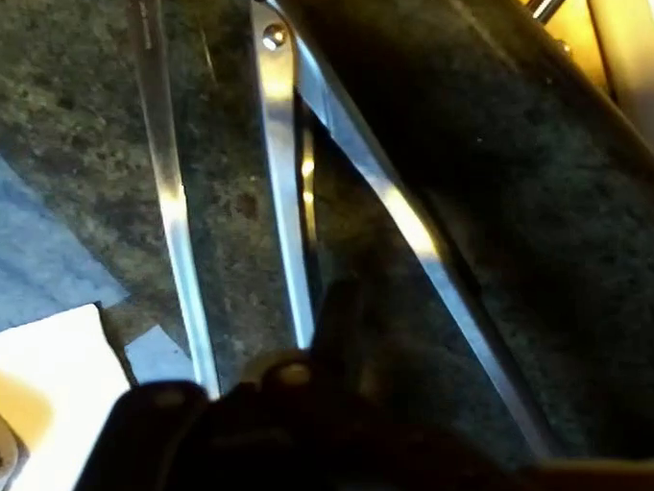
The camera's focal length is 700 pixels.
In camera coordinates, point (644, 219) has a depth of 23.9 centimeters.
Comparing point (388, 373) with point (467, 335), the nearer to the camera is point (467, 335).
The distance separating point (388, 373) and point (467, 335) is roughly 5.0 centimeters.
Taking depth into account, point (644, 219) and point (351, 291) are 14.0 centimeters apart.
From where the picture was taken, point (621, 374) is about 25.5 centimeters away.
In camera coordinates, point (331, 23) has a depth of 25.8 centimeters.
